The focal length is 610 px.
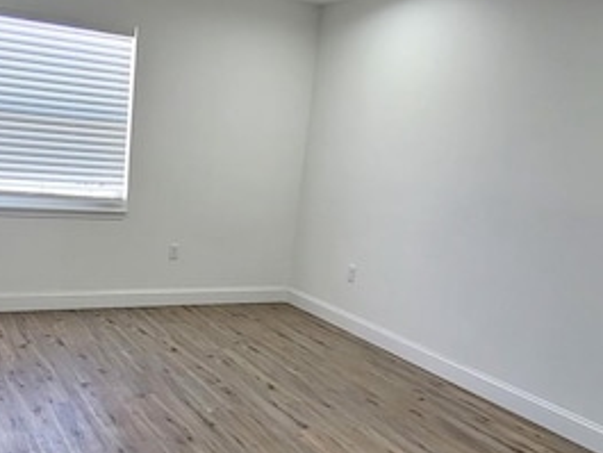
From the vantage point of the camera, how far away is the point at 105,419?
2747 millimetres

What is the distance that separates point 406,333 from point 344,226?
1023 mm

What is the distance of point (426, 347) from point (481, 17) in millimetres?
2049

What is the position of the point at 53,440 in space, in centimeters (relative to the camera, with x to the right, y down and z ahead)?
(-110, 95, 250)

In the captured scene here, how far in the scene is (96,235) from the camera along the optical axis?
14.7 feet

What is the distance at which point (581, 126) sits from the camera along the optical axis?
3.42 m

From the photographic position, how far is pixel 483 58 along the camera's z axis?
3.93 meters

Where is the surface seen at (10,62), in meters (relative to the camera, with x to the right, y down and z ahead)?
(-1.99, -1.10, 4.05)

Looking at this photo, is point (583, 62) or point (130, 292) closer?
point (583, 62)

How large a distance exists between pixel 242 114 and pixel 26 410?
9.79 ft

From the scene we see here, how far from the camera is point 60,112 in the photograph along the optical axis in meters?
4.26

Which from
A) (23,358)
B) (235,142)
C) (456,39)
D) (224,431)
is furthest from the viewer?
(235,142)

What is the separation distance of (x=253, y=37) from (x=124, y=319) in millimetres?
2411

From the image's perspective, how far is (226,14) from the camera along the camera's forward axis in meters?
4.81

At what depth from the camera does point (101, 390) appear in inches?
121

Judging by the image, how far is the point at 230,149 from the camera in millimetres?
4986

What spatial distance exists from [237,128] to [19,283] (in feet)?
6.83

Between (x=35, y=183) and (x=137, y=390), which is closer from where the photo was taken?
(x=137, y=390)

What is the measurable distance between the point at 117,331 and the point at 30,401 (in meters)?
1.25

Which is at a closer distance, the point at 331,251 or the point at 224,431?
the point at 224,431

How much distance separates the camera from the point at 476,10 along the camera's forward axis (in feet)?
13.1

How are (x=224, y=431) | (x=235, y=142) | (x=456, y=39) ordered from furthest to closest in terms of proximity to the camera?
(x=235, y=142) → (x=456, y=39) → (x=224, y=431)

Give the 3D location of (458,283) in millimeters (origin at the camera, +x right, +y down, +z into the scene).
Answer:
(948, 381, 3989)
